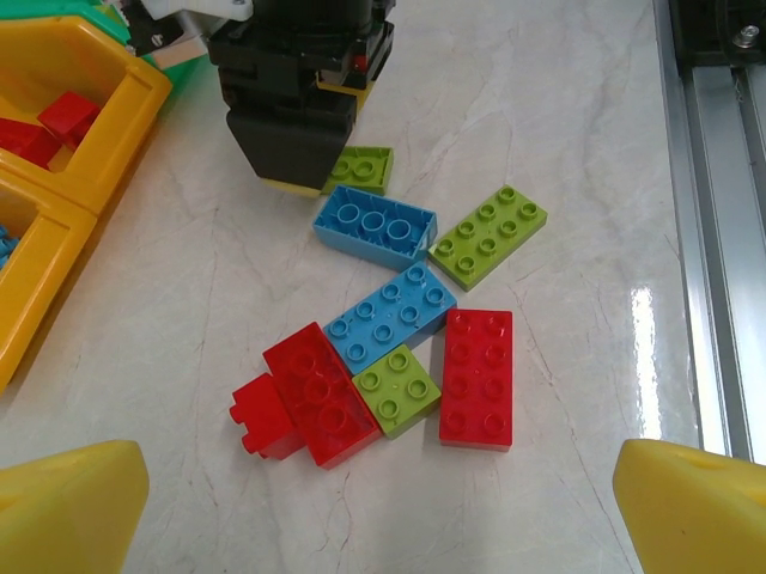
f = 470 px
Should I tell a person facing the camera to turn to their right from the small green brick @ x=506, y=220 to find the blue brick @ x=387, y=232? Yes
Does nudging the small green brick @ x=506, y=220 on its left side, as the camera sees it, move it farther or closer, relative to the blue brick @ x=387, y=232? Farther
